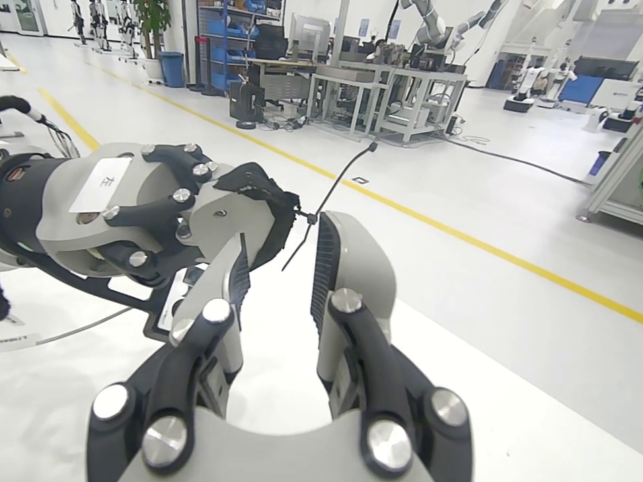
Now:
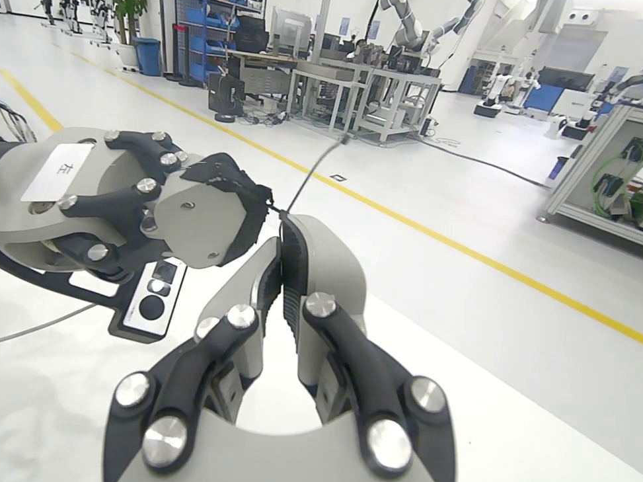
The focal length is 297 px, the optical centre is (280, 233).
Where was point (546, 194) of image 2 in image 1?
[586, 192]
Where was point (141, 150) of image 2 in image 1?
[175, 162]
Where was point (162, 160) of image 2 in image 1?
[194, 171]
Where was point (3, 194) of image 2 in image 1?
[54, 206]
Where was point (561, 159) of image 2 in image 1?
[603, 153]
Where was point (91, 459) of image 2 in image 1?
hidden
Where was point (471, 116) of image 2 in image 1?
[501, 111]
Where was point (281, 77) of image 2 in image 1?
[301, 81]
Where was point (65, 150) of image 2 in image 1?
[106, 164]
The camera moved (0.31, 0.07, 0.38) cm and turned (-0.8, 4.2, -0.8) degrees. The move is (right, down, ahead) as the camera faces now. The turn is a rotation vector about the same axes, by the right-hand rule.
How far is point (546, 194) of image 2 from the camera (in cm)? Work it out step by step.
Match in image 1: (586, 192)
Lens distortion: small
Without the rotation = (586, 192) rotated by (0.8, -4.2, 0.8) degrees = (545, 195)
Disparity in x = 545 - 546 = -1 px, too small to triangulate
Depth by eye: about 296.6 cm
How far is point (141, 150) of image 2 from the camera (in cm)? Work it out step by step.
Match in image 1: (175, 162)
Lens distortion: small
Without the rotation = (175, 162) rotated by (0.8, -4.2, 0.8) degrees = (150, 154)
Disparity in x = 150 - 141 = 9 px, too small to triangulate
Depth by eye: about 14.8 cm
